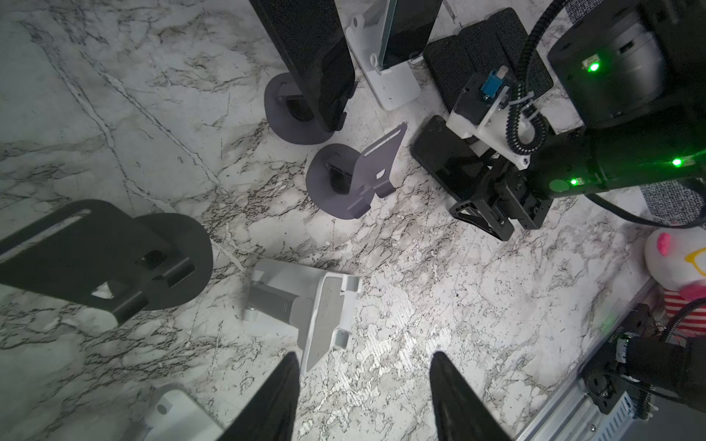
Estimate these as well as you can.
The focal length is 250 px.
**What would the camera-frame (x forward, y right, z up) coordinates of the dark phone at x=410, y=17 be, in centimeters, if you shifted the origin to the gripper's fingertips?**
[16.0, 4.9, 25.2]

